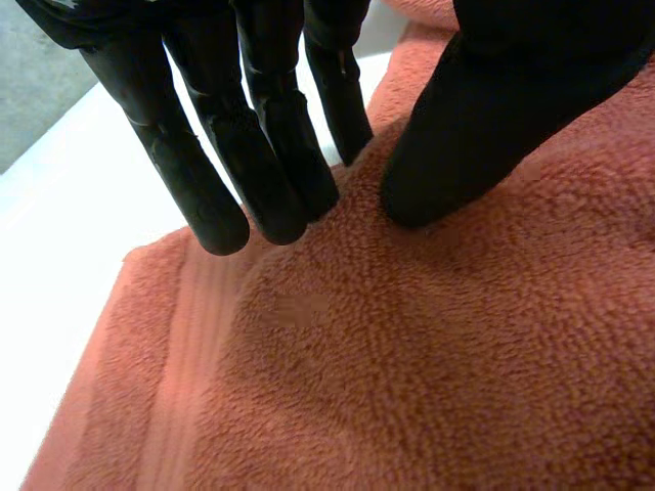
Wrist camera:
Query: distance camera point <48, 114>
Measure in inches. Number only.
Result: 21.1
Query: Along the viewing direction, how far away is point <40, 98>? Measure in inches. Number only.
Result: 20.8
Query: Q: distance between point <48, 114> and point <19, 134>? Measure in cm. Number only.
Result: 4.6
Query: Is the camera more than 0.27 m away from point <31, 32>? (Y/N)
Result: Y
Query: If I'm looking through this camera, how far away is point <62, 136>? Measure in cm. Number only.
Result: 47.2
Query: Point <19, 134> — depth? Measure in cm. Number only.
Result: 51.2
